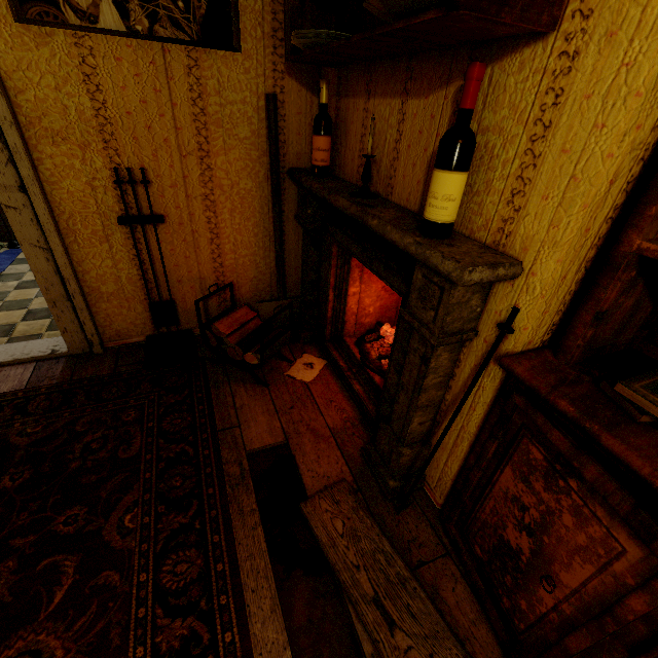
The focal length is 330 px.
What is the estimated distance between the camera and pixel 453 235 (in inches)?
45.6

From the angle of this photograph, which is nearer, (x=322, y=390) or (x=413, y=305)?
(x=413, y=305)

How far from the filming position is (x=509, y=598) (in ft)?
3.73

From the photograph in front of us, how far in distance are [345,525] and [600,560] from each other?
3.04ft

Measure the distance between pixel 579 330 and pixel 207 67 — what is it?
2167mm

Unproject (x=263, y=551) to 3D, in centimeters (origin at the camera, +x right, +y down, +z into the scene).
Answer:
(-28, 94, 139)

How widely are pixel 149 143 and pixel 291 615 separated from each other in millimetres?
2396

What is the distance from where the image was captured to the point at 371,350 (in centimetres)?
232

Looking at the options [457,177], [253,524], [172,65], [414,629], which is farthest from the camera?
[172,65]

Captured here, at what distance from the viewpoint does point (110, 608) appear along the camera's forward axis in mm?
1195

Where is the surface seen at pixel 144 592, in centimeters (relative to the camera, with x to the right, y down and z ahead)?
(-70, 99, 124)

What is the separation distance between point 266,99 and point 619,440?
227 cm

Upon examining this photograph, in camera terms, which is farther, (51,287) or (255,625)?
(51,287)

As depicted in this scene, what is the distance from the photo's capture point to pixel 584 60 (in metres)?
0.76

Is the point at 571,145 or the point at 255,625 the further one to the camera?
the point at 255,625

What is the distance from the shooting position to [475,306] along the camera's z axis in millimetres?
1122

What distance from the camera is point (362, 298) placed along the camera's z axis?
93.4 inches

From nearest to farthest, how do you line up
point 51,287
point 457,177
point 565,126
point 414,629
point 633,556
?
point 633,556
point 565,126
point 457,177
point 414,629
point 51,287

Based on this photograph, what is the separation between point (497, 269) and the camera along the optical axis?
3.12 ft

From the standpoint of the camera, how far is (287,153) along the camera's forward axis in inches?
85.7

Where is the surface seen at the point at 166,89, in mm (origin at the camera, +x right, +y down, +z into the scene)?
(-881, -1293, 1779)

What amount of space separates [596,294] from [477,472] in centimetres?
74

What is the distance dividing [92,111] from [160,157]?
1.16ft
